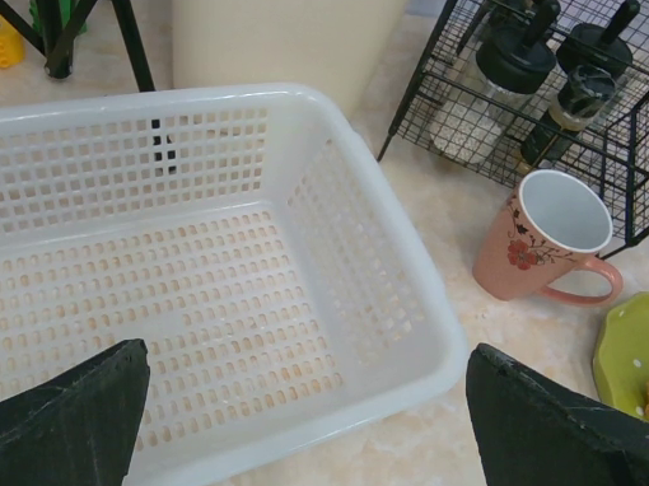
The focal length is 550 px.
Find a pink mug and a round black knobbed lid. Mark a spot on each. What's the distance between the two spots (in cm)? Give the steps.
Pink mug: at (533, 236), depth ≈ 41.8 cm
Round black knobbed lid: at (516, 57), depth ≈ 44.2 cm
Offset in the image plane ≈ 14.7 cm
Depth offset = 44.2 − 41.8 = 2.4 cm
Straight-line distance = √(offset in the image plane² + depth offset²) = √(14.7² + 2.4²) = 14.9 cm
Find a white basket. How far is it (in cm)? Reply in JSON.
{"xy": [1, 238], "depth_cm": 40.4}
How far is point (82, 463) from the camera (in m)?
0.106
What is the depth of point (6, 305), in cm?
39.3
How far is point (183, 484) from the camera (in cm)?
26.7
